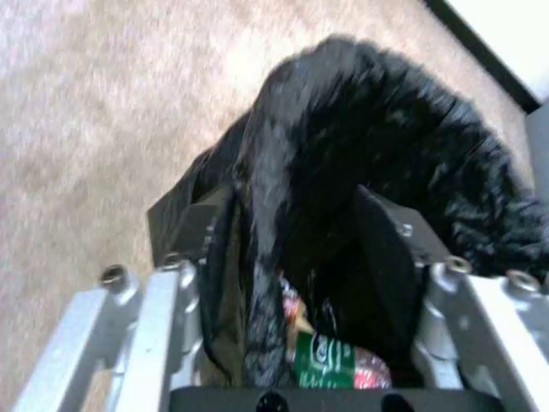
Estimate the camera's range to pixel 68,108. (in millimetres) 344
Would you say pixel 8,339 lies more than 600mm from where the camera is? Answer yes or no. no
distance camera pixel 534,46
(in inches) 36.6
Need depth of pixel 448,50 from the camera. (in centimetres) 92.6
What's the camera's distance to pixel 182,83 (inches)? 16.9
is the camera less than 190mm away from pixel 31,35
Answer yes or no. no
